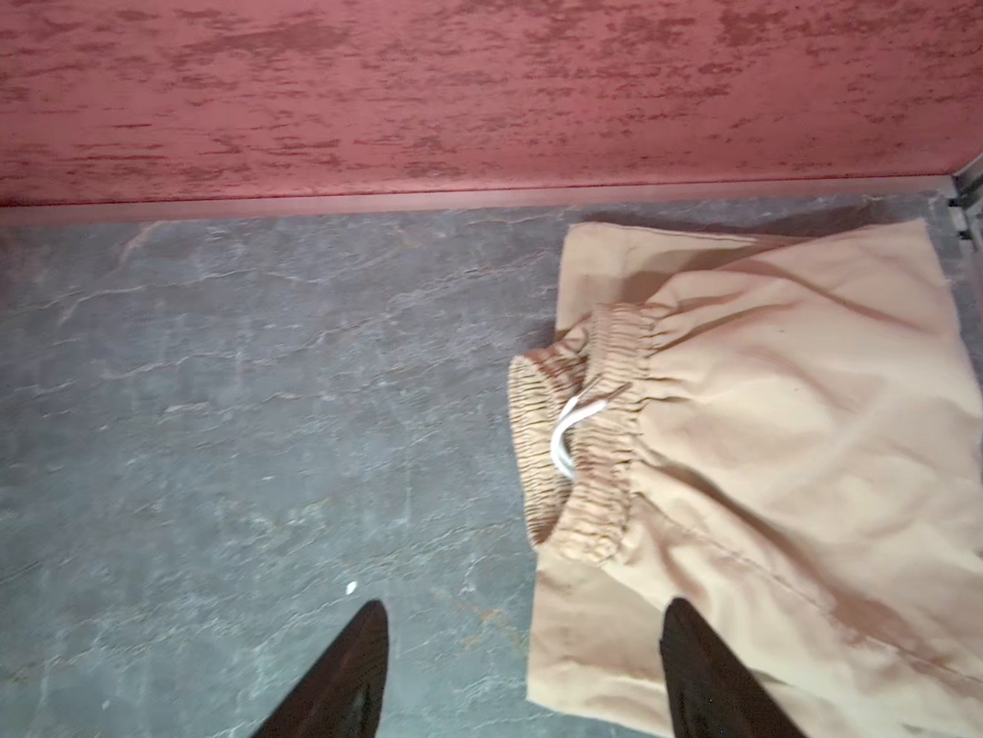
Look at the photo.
Q: my fingertips and the beige shorts at (812, 438), less than 10 cm apart? Yes or no? Write NOT_FOUND for anything that's not in the picture.
A: no
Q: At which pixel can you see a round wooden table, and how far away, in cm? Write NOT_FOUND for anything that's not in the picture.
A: NOT_FOUND
